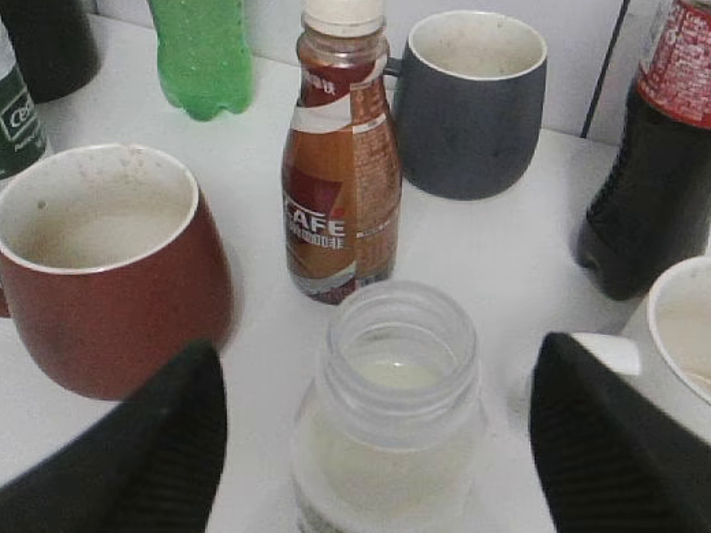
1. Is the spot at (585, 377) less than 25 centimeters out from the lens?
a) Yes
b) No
a)
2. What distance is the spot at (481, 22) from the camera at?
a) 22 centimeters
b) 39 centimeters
b)
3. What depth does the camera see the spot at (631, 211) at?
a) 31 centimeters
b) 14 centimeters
a)
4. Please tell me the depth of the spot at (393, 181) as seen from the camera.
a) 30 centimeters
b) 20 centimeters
a)
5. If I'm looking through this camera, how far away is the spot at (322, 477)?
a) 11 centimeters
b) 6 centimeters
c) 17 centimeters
c)
